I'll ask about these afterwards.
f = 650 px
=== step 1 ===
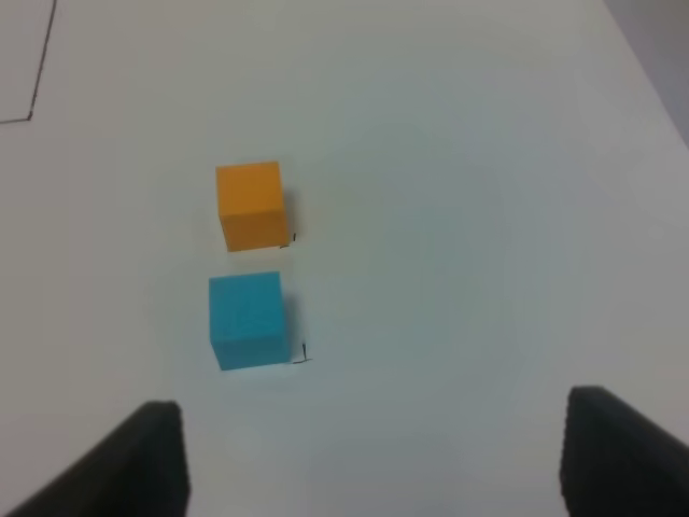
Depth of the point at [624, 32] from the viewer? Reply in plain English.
Looks like 56.3 centimetres.
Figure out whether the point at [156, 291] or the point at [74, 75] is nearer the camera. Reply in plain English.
The point at [156, 291] is closest.
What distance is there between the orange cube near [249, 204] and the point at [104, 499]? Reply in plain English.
I'd say 32.4 centimetres.
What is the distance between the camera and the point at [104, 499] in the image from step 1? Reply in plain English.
The point at [104, 499] in the image from step 1 sits about 8.8 centimetres away.
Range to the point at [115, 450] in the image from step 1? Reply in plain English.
Roughly 9.7 centimetres from the viewpoint.
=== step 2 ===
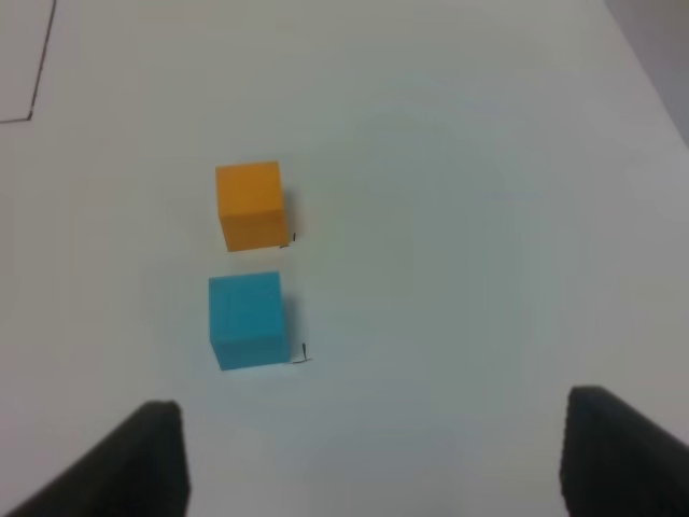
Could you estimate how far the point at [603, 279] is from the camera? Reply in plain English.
Around 42.1 centimetres.
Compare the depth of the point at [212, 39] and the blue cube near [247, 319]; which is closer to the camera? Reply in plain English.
The blue cube near [247, 319] is in front.
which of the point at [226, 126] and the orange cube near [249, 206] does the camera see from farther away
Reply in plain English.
The point at [226, 126] is the more distant one.
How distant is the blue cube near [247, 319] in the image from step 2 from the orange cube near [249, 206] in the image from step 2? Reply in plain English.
7.9 centimetres or so.
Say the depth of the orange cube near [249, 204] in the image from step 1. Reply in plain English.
It's roughly 40.4 centimetres from the lens.
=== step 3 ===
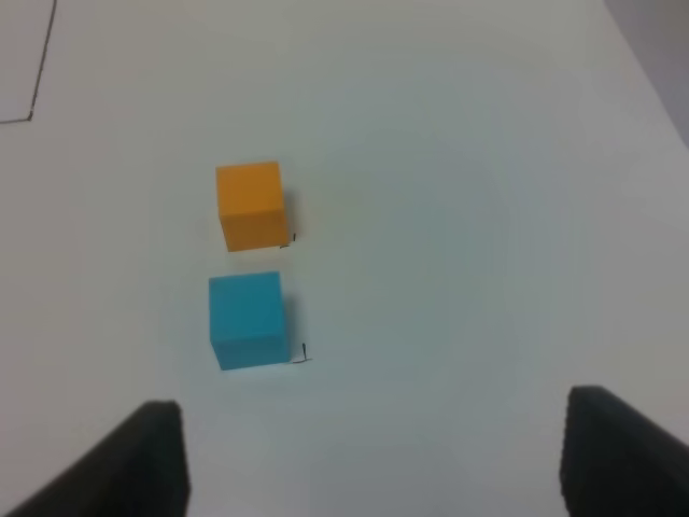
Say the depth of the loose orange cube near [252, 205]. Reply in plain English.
That's 40.4 centimetres.
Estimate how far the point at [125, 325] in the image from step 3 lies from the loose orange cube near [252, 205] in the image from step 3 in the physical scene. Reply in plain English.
Around 10.7 centimetres.
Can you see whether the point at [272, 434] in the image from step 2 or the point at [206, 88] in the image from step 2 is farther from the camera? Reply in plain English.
The point at [206, 88] in the image from step 2 lies farther out.
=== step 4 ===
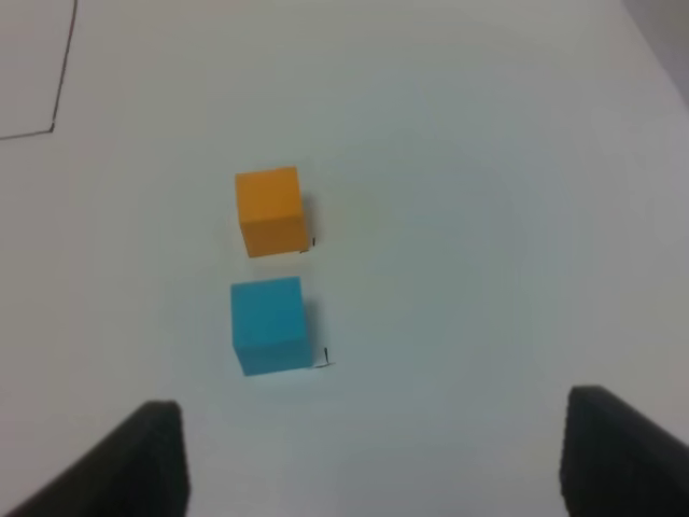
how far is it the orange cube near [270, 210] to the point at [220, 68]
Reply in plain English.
Straight line: 19.8 centimetres.
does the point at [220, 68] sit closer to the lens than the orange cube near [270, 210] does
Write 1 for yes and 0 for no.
0
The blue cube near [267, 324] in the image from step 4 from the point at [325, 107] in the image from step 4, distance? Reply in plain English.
Estimated: 22.1 centimetres.
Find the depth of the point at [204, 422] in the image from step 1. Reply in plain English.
Its depth is about 36.7 centimetres.
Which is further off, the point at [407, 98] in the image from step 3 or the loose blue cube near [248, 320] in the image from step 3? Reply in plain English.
The point at [407, 98] in the image from step 3, by depth.
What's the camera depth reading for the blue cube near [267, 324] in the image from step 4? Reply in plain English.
About 36.2 centimetres from the camera.
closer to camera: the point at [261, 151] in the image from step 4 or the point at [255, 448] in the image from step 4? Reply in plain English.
The point at [255, 448] in the image from step 4 is in front.
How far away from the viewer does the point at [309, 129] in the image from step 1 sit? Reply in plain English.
The camera is 49.7 centimetres from the point at [309, 129] in the image from step 1.
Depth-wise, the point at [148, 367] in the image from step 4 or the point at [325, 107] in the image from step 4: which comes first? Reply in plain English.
Pretty sure it's the point at [148, 367] in the image from step 4.
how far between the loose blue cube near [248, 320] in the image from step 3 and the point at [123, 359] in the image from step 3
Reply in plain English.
It's about 8.7 centimetres.
